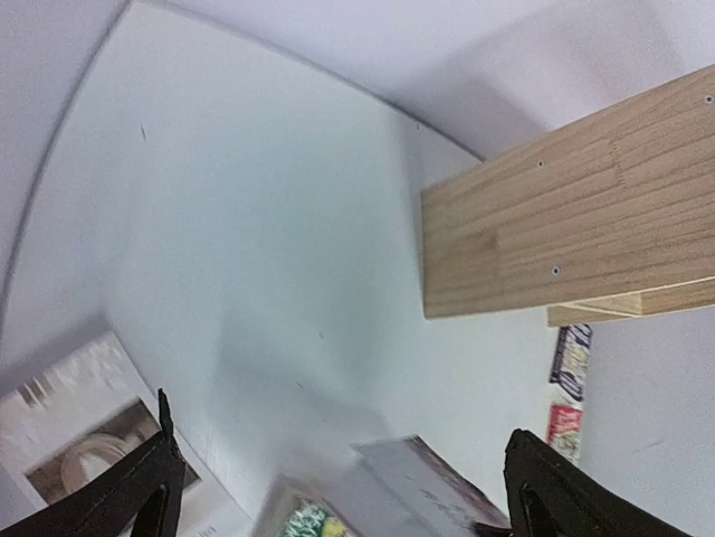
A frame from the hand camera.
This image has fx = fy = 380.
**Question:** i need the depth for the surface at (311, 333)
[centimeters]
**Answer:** 42.7 centimeters.

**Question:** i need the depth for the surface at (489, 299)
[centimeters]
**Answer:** 44.1 centimeters.

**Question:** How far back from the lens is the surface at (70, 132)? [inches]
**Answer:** 12.2 inches.

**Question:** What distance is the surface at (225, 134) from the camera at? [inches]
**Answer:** 16.2 inches.

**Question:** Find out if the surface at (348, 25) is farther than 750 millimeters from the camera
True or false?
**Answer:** False.

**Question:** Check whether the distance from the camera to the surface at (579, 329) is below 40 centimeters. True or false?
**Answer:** False.

